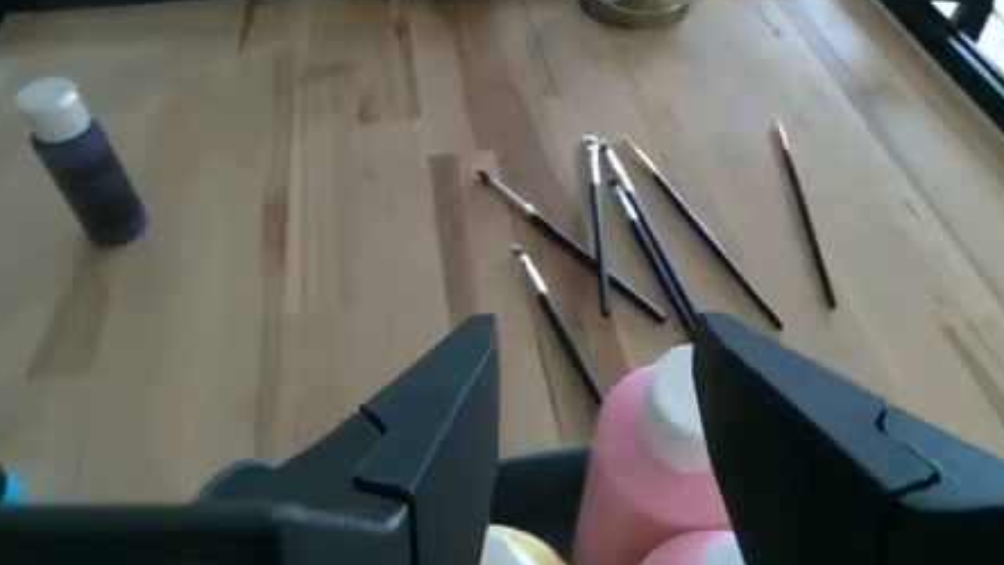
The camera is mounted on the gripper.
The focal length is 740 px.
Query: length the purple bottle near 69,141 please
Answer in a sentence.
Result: It measures roughly 4.1 inches.
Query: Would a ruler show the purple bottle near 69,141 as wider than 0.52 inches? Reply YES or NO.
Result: YES.
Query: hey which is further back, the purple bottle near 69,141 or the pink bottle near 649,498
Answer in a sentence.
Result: I think the purple bottle.
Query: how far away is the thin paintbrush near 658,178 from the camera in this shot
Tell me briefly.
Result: Roughly 18.6 inches.
